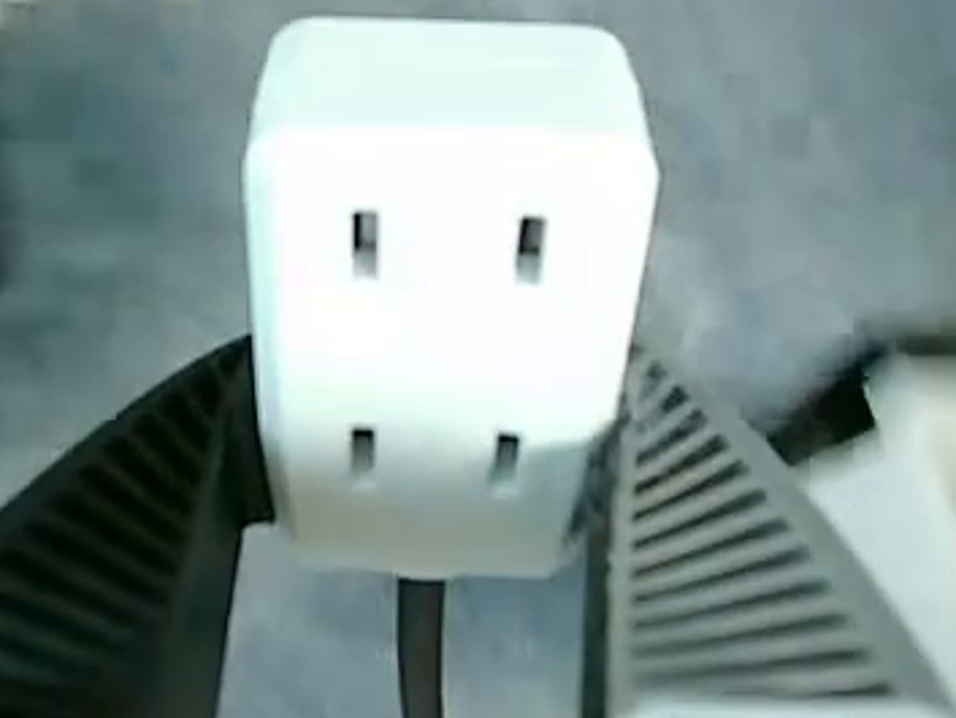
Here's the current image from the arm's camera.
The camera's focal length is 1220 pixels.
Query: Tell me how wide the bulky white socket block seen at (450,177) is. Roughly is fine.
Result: 0.03 meters
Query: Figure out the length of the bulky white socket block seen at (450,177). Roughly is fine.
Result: 0.06 meters
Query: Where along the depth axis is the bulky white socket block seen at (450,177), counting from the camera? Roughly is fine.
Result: 0.10 meters
